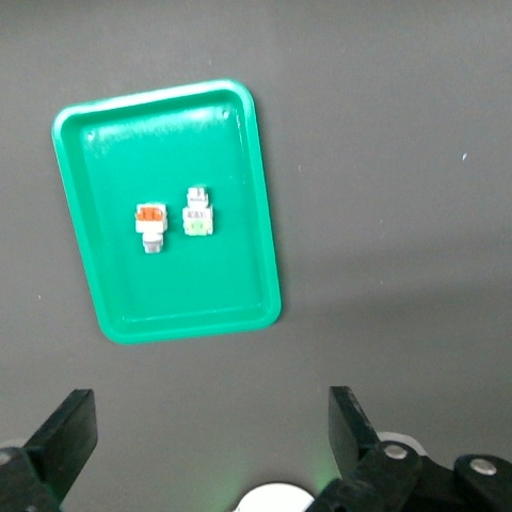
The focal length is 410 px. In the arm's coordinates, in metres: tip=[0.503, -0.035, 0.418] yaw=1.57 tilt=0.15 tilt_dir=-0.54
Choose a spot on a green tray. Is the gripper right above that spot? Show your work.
Green tray: pixel (217, 139)
Spot straight below the gripper: (255, 240)
Error right in the picture ≈ -0.049 m
Error up in the picture ≈ 0.135 m
Picture right, in the arm's axes = (cos(yaw), sin(yaw)) = (cos(1.57), sin(1.57)) = (0.001, 1.000)
Picture up, in the arm's axes = (-sin(yaw), cos(yaw)) = (-1.000, 0.001)
Move = error right × picture right + error up × picture up = -0.049 × (0.001, 1.000) + 0.135 × (-1.000, 0.001) = (-0.135, -0.049) m
New position = tip + move = (0.503, -0.035) + (-0.135, -0.049) = (0.368, -0.084) m
Distance to move = √((-0.135)² + (-0.049)²) = 0.144 m
Lined up (within 0.02 m)? 0.144 ≥ 0.02, so no
